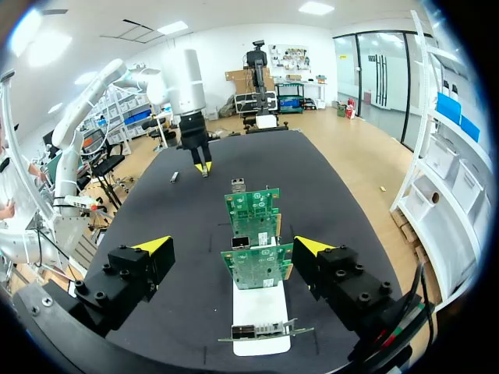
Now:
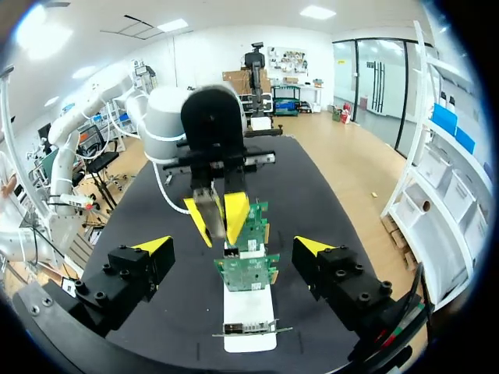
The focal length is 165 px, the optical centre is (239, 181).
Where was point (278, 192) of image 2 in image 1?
[287, 184]
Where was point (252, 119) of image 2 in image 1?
[257, 117]
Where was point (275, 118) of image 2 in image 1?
[280, 115]
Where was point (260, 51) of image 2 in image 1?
[262, 48]
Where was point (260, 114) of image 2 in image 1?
[265, 112]
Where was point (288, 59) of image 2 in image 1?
[290, 56]
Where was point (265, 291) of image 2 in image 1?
[278, 287]
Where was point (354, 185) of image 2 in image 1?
[362, 179]
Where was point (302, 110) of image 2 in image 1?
[307, 107]
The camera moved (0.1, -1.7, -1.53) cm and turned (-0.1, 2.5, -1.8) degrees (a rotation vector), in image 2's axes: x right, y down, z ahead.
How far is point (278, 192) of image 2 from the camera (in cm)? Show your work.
In image 1: (287, 184)
Lens distortion: small
Corrected for the turn = (287, 184) rotated by (0.1, -2.5, 1.8) degrees = (279, 185)
Parallax in y = 185 - 192 = -7 px, too small to triangulate
Depth by eye ≈ 43.9 cm
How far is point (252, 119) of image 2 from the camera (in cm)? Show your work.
In image 1: (257, 117)
Lens distortion: small
Corrected for the turn = (257, 117) rotated by (0.1, -2.5, 1.8) degrees = (252, 117)
Parallax in y = 117 - 119 = -2 px, too small to triangulate
Depth by eye ≈ 225.5 cm
